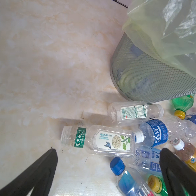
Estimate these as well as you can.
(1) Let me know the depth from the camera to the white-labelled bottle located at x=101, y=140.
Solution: 23.0 centimeters
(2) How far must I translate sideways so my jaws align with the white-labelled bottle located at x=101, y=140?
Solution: 1.0 centimeters to the left
